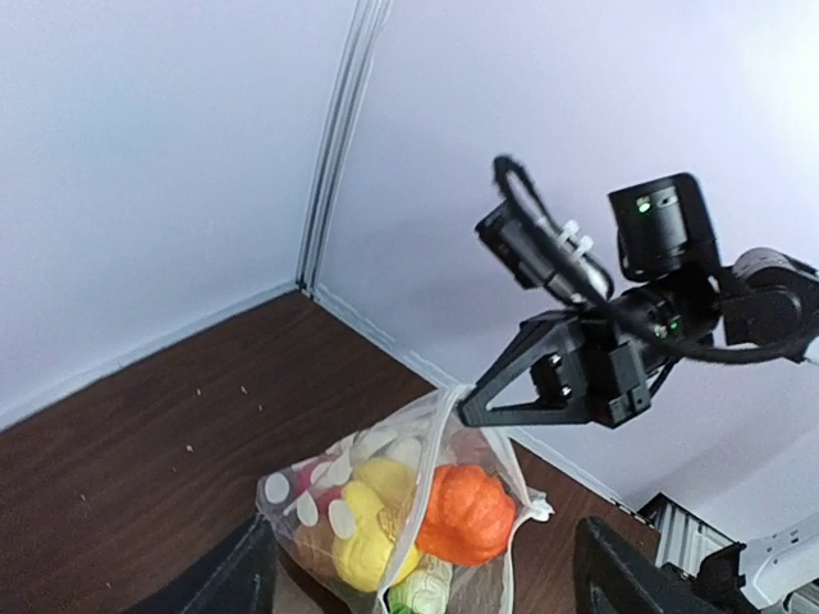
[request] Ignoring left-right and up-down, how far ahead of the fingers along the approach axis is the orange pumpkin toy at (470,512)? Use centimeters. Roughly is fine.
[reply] 13
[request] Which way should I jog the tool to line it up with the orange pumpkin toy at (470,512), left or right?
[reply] right
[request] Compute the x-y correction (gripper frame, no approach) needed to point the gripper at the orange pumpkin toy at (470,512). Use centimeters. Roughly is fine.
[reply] 3 right; 14 down
